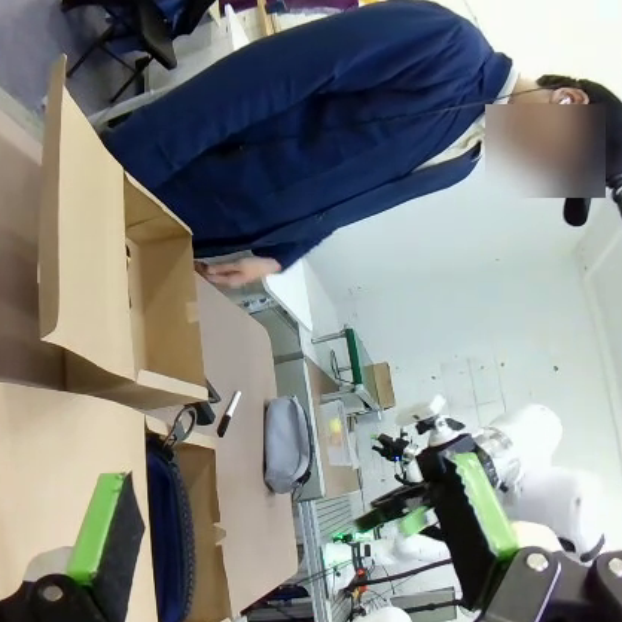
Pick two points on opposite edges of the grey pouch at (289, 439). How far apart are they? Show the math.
Physical span ≈ 21.0 cm
Opposite edges: (289, 398), (289, 491)
Span in pixels = 491 - 398 = 93 px
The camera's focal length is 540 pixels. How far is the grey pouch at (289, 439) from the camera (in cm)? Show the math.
Depth = focal length * physical span / span in pixels = 540 * 21.0 / 93 = 121.9 cm
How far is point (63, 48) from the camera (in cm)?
188.1
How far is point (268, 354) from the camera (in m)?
1.30
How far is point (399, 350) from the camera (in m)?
3.80
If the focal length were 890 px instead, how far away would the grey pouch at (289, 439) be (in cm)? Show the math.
Depth = focal length * physical span / span in pixels = 890 * 21.0 / 93 = 201.0 cm
